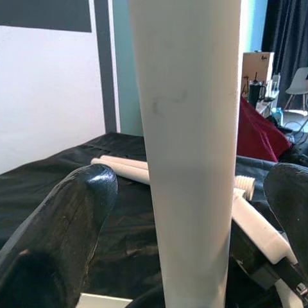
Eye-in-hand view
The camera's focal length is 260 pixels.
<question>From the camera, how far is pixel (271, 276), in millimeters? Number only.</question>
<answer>117</answer>
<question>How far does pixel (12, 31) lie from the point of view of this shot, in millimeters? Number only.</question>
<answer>653</answer>
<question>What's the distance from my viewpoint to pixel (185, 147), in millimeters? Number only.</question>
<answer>79</answer>
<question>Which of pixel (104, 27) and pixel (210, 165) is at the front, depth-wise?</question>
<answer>pixel (210, 165)</answer>
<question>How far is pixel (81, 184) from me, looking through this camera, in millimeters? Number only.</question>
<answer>77</answer>
